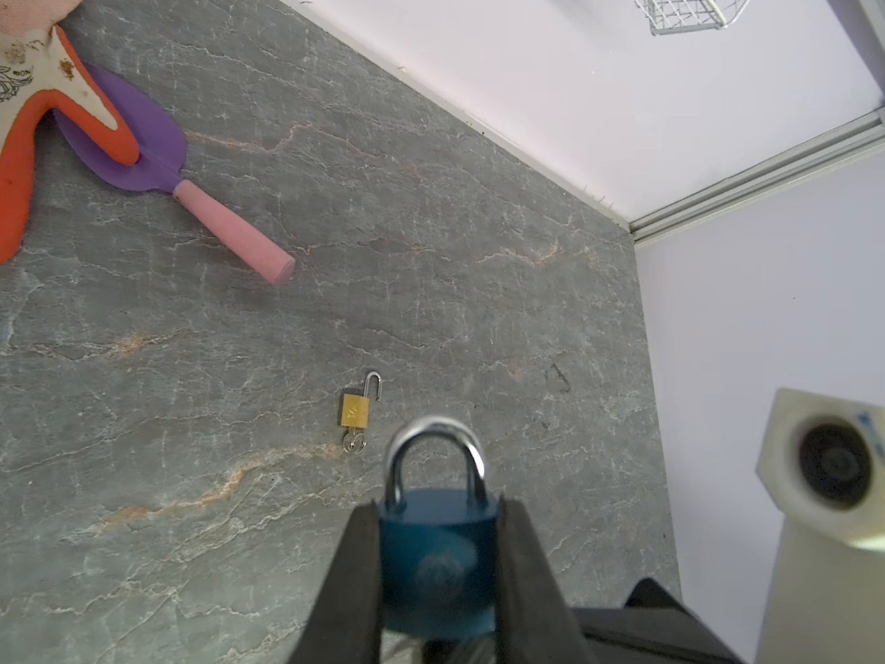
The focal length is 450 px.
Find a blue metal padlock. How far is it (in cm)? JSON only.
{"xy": [435, 523], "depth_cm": 8.2}
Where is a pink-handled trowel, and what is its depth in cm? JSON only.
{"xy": [162, 142], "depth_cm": 35.6}
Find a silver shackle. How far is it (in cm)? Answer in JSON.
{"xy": [476, 478], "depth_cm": 9.3}
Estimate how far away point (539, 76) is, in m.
0.59
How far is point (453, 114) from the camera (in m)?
0.60
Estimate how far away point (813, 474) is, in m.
0.12
